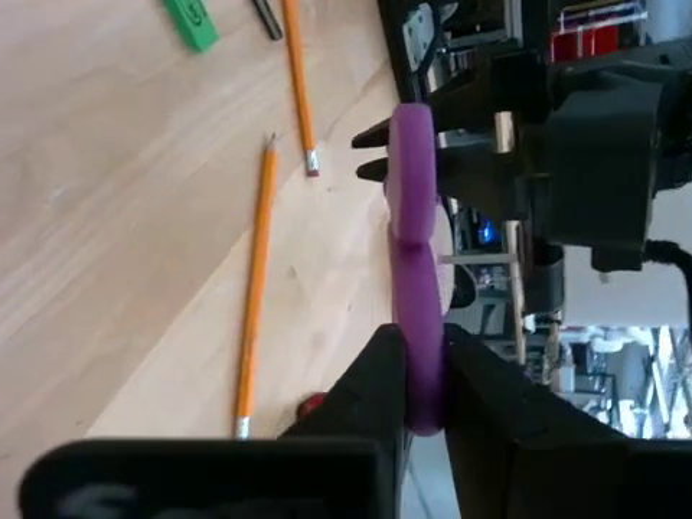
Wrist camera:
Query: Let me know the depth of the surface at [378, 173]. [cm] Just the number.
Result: 25.6
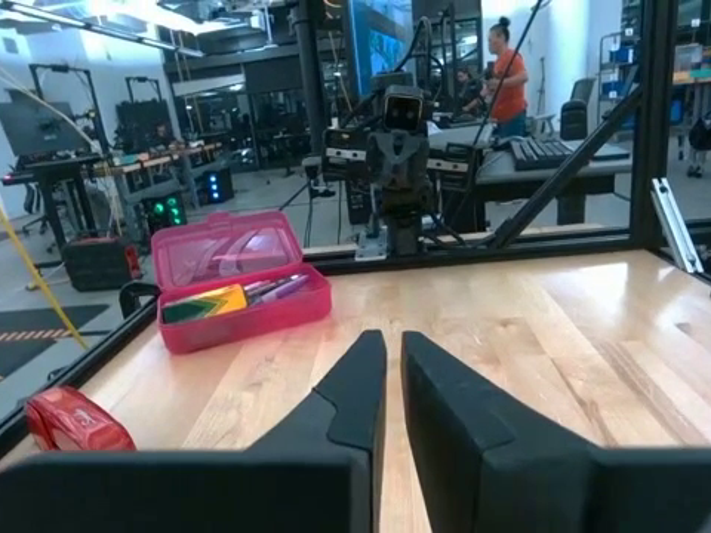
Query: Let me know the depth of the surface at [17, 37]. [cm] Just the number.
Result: 434.3
